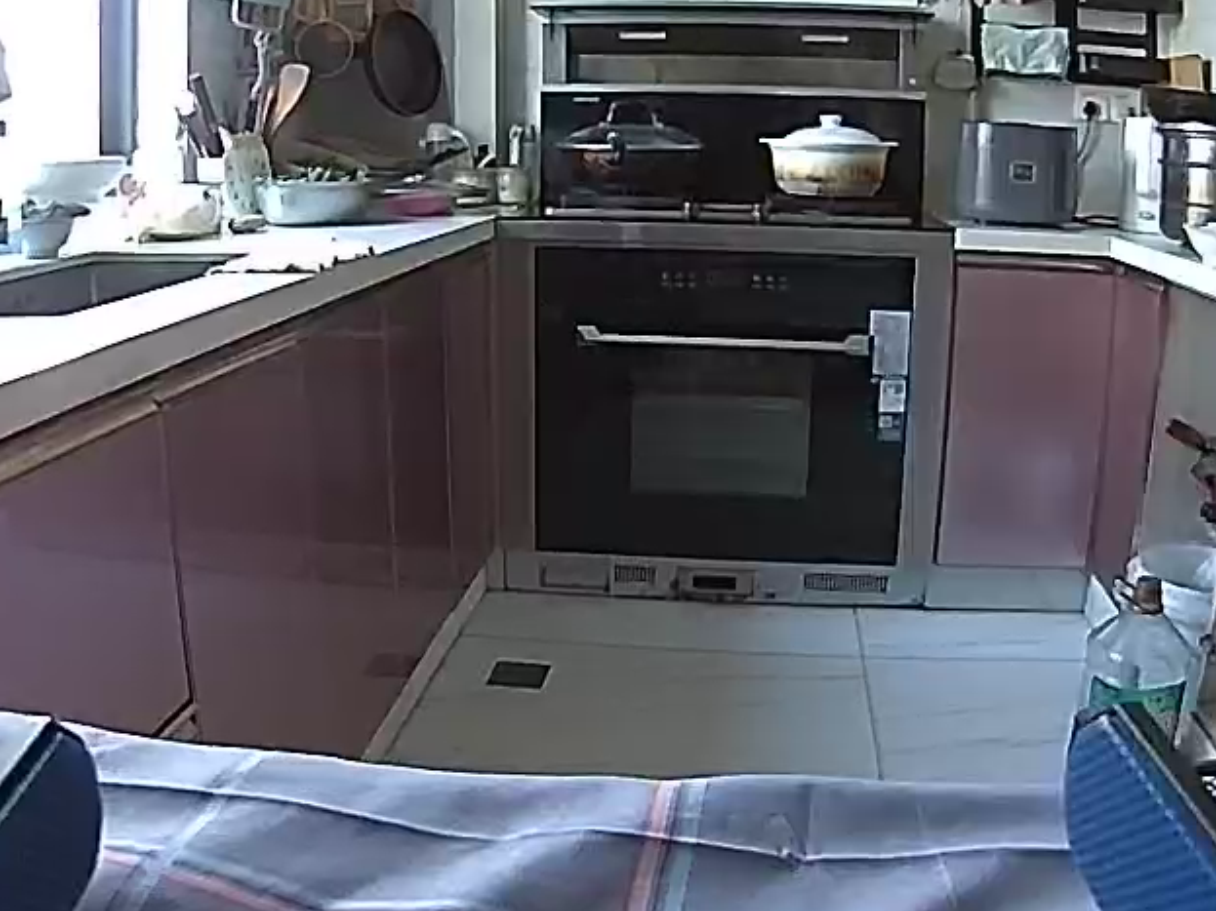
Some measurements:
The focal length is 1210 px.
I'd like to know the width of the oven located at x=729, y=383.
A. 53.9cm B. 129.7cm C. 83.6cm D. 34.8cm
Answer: C
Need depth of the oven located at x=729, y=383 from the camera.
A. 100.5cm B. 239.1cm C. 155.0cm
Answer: B
